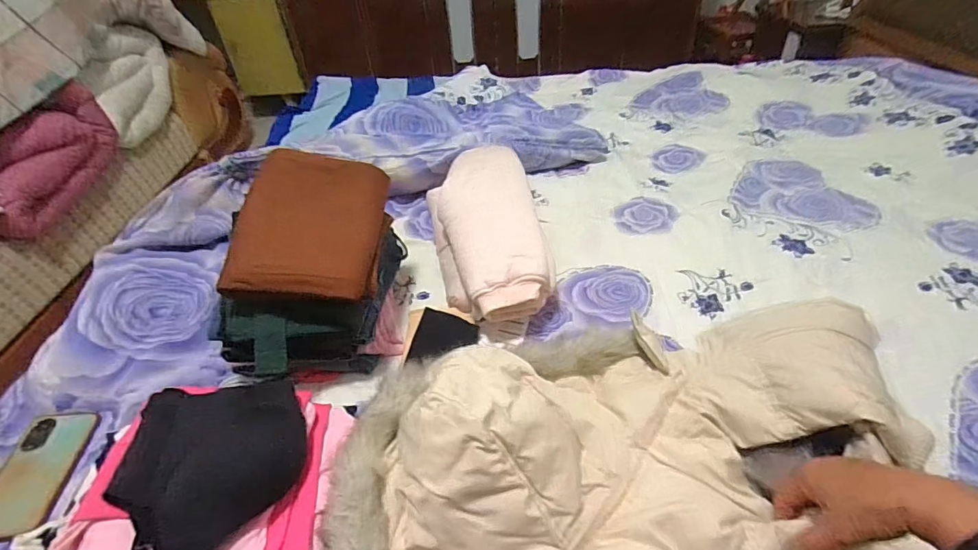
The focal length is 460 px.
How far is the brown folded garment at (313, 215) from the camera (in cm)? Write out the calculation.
Opposite edges: (233, 227), (388, 226)
Real span ≈ 20.4 cm
Span in the image = √((388 - 233)² + (227 - 226)²) = 155 px
Depth = focal length × real span / span in the image = 460 × 20.4 / 155 = 60.5 cm
